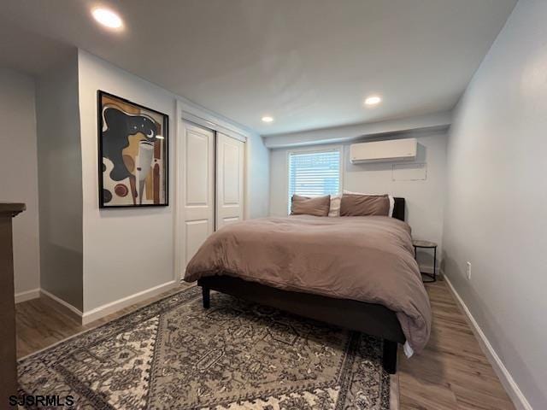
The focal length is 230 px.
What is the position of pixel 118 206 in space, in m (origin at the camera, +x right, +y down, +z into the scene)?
(-1.41, 0.01, 2.08)

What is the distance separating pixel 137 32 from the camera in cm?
162

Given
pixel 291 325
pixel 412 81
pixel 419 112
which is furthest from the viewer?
pixel 419 112

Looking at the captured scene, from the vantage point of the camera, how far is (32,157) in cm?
232

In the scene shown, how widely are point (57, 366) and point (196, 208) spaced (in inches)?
74.3

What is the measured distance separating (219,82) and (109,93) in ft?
3.22

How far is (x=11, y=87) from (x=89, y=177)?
51.9 inches

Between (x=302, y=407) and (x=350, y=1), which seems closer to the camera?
(x=302, y=407)

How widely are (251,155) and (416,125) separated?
8.18 feet

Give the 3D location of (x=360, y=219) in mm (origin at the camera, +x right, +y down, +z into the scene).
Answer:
(1023, 176, 2699)

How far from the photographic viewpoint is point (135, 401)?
44.9 inches

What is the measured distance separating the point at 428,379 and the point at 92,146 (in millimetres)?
2904

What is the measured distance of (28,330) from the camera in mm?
1790

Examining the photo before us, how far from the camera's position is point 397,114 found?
10.2 ft

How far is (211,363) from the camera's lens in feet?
4.63

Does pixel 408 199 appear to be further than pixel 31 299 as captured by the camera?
Yes

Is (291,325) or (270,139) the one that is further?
(270,139)

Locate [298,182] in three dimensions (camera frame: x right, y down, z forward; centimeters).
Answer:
(48, -43, 436)

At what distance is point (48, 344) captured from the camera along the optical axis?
1611 mm

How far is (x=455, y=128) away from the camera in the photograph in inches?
108

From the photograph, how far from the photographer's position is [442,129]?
3.21 m

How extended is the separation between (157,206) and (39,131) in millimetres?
1357

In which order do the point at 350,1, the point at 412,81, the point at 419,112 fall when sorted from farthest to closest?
the point at 419,112, the point at 412,81, the point at 350,1
